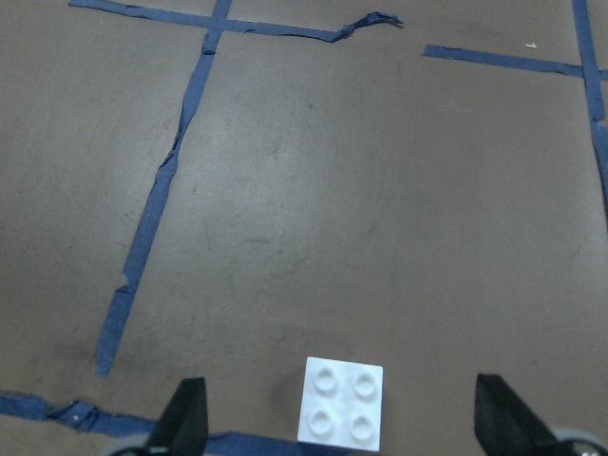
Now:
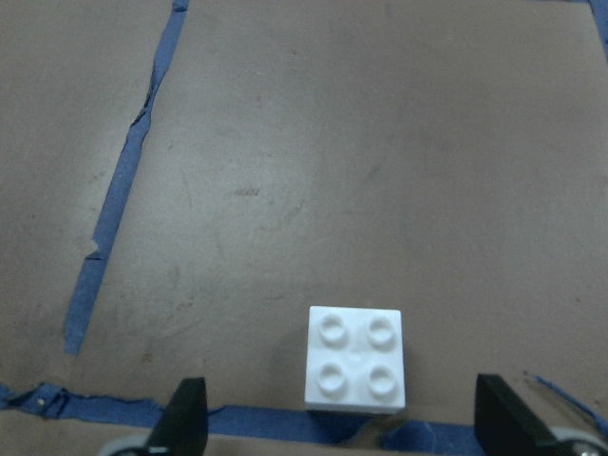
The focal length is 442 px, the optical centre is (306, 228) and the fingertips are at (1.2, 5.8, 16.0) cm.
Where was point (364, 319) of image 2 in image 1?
[352, 373]
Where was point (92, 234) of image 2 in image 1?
[122, 268]
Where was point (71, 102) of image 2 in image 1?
[106, 138]
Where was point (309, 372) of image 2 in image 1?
[302, 414]
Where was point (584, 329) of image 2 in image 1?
[537, 389]
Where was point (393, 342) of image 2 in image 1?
[374, 395]
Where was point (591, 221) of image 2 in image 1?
[556, 291]
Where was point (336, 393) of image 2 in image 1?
[324, 435]
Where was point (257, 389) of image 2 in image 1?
[258, 420]
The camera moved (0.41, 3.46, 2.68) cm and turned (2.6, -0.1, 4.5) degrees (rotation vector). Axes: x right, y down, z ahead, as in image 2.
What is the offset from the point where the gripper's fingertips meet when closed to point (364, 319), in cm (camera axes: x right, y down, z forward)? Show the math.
In image 1: (352, 373)
Lens distortion: small
Without the rotation = (352, 373) rotated by (-2.6, 0.1, -4.5) degrees = (366, 391)
Parallax in y = 391 - 319 = 72 px
Pixels from centre = 391 - 228 = 163 px
Depth = (focal length * move down - pixels from centre * move ahead) / parallax = (442 * 3.46 - 163 * 2.68) / 72 = (1529.32 - 436.84) / 72 = 1092.48 / 72 = 15.2 cm
Right of the camera = (x - centre x) * depth / focal length = (364 - 306) * 15.2 / 442 = 2.0 cm
Down from the camera = (y - centre y) * depth / focal length = (319 - 228) * 15.2 / 442 = 3.1 cm
From the fingertips = (right, down, depth) - fingertips = (2.0, 3.1, 15.2) - (1.2, 5.8, 16.0) = (0.8, -2.7, -0.8) cm
Would the fingertips close on that exact spot? no
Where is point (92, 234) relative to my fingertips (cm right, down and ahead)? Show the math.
In image 1: (122, 268)
Lens distortion: small
Without the rotation = (122, 268) rotated by (-2.6, 0.1, -4.5) degrees = (126, 303)
Parallax in y = 303 - 234 = 69 px
Pixels from centre = 303 - 228 = 75 px
Depth = (focal length * move down - pixels from centre * move ahead) / parallax = (442 * 3.46 - 75 * 2.68) / 69 = (1529.32 - 201) / 69 = 1328.32 / 69 = 19.3 cm
Right of the camera = (x - centre x) * depth / focal length = (92 - 306) * 19.3 / 442 = -9.3 cm
Down from the camera = (y - centre y) * depth / focal length = (234 - 228) * 19.3 / 442 = 0.3 cm
From the fingertips = (right, down, depth) - fingertips = (-9.3, 0.3, 19.3) - (1.2, 5.8, 16.0) = (-10.5, -5.5, 3.3) cm
Would the fingertips close on that exact spot? no
